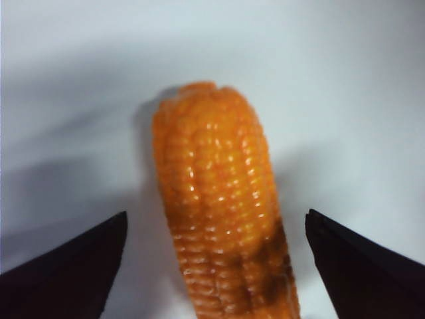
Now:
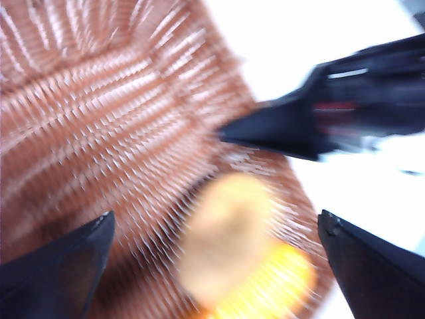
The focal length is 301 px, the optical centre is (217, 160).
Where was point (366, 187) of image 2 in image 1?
out of view
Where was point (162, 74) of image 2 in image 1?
out of view
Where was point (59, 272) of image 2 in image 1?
on the gripper
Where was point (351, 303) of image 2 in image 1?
on the gripper
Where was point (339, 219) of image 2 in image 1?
on the gripper
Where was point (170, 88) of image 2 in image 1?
out of view
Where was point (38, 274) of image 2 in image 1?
on the gripper
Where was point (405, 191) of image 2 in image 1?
out of view
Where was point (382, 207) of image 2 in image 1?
out of view
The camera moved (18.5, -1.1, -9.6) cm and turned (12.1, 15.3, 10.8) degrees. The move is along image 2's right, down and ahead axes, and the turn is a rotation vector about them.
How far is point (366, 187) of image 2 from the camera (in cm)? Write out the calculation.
Match in image 1: out of view, so can't triangulate
Depth ≈ 42.5 cm
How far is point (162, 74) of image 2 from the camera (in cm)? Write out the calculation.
Match in image 1: out of view, so can't triangulate
Depth ≈ 25.8 cm
